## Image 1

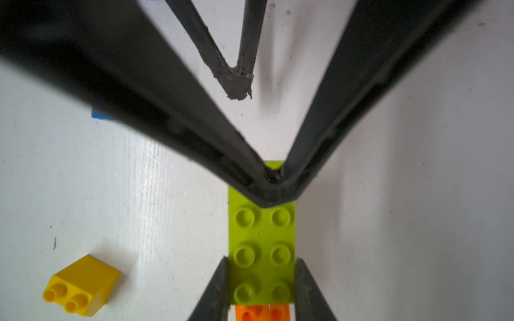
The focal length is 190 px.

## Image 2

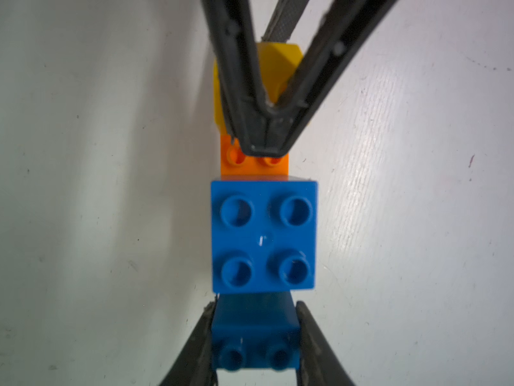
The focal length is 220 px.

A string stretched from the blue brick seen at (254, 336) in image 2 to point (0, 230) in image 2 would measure 19.1 cm.
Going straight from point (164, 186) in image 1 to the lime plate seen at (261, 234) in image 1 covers 10.9 cm.
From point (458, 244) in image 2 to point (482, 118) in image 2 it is 9.5 cm.
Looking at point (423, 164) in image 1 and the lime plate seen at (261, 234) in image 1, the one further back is point (423, 164) in image 1.
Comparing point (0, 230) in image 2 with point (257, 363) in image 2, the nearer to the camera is point (257, 363) in image 2.
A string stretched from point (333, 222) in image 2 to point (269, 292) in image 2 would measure 9.4 cm.
